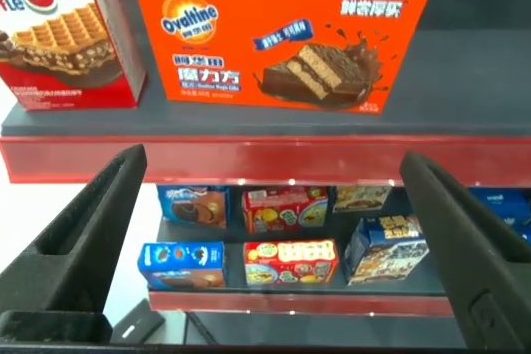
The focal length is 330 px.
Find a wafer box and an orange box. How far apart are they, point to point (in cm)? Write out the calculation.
Wafer box: pixel (57, 45), depth ≈ 19.9 cm
Orange box: pixel (290, 50), depth ≈ 19.2 cm
Offset in the image plane ≈ 14.0 cm
Depth offset = 19.9 - 19.2 = 0.7 cm
Distance = sqrt(offset in the image plane^2 + depth offset^2) = sqrt(14.0^2 + 0.7^2) = 14.0 cm
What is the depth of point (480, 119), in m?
0.237
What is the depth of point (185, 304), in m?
0.582
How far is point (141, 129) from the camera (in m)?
0.231
